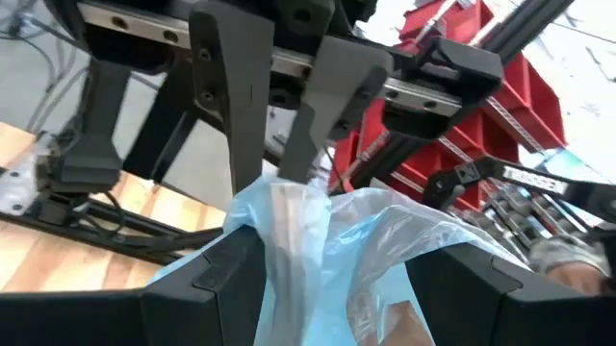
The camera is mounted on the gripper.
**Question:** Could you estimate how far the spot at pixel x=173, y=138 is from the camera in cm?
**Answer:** 79.2

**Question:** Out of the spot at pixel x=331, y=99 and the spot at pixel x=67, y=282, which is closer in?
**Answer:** spot at pixel x=331, y=99

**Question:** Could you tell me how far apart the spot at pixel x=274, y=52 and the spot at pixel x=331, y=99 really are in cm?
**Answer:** 3.0

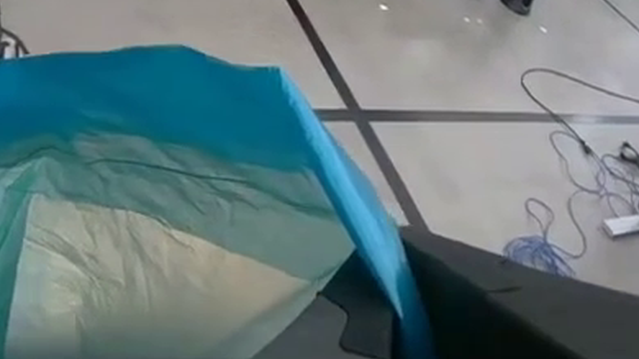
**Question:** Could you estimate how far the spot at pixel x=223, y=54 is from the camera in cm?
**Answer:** 213.9

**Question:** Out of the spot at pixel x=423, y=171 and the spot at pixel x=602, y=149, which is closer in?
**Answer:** spot at pixel x=423, y=171

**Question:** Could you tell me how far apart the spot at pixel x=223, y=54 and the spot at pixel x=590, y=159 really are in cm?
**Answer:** 192.7

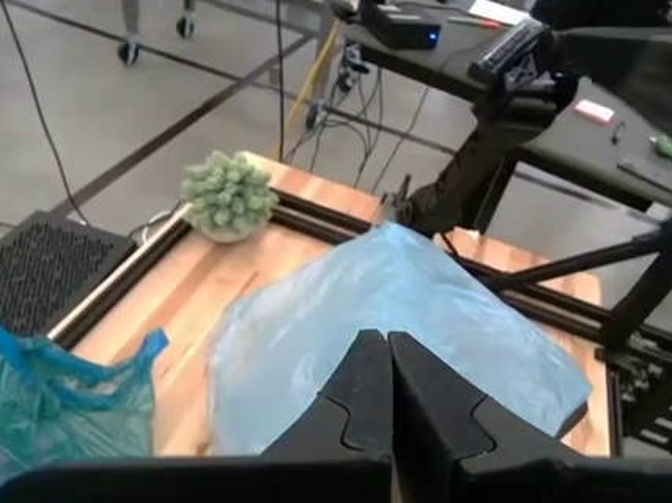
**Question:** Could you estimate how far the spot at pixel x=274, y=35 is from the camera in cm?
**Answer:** 356.6

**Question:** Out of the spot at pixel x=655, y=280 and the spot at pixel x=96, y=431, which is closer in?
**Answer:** spot at pixel x=96, y=431

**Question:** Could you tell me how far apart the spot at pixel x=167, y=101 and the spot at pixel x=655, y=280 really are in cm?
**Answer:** 252.2

